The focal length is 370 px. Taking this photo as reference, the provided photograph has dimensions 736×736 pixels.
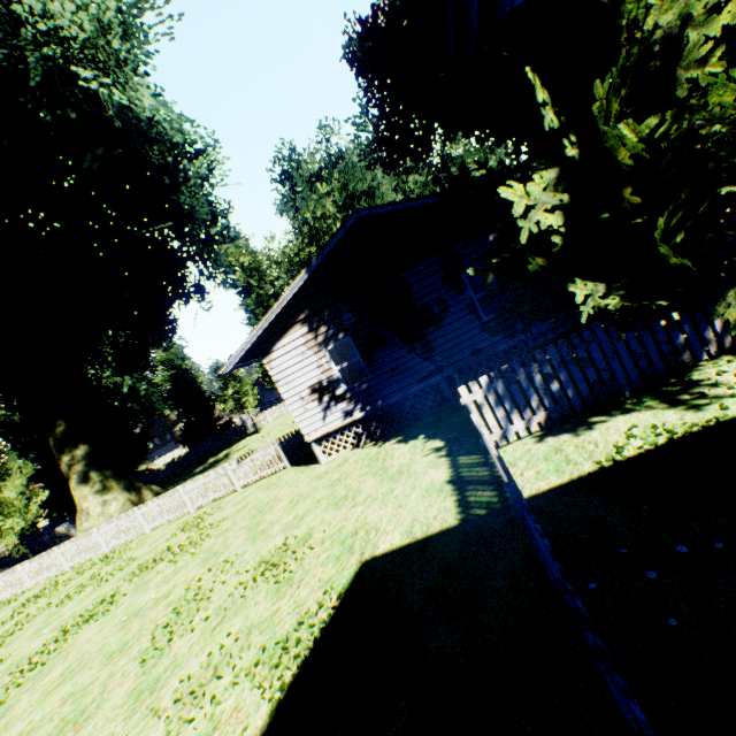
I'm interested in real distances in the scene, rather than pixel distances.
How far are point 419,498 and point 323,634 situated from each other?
116 inches

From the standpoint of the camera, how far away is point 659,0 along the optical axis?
4.66 m

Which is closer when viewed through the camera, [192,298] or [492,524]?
[492,524]

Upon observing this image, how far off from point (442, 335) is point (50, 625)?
584 inches

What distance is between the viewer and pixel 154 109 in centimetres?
1678

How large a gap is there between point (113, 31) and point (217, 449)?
36.1 m

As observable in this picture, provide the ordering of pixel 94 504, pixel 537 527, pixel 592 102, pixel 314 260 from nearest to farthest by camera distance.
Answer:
pixel 537 527 < pixel 592 102 < pixel 314 260 < pixel 94 504

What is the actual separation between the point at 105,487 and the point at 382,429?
70.7 feet

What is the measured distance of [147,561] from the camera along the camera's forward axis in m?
12.2

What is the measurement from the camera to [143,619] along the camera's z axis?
819 cm

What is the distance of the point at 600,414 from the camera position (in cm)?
673

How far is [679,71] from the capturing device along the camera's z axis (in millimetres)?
5176

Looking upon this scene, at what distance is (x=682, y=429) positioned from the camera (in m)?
5.17

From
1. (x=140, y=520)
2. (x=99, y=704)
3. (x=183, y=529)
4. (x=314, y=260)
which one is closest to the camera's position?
(x=99, y=704)

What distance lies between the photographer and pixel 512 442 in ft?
24.4

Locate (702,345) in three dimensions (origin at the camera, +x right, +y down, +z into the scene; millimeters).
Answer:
(5993, -402, 6602)

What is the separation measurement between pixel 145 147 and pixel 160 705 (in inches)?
1099

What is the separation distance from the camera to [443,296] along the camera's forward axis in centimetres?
1151

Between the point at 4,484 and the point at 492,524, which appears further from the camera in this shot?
the point at 4,484

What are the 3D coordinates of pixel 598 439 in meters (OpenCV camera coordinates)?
(3.77, 1.17, 6.01)

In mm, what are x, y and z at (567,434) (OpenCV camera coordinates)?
(3613, 1197, 6664)

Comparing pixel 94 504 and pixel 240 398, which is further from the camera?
pixel 240 398

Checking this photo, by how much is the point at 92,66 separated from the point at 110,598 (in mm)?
18962
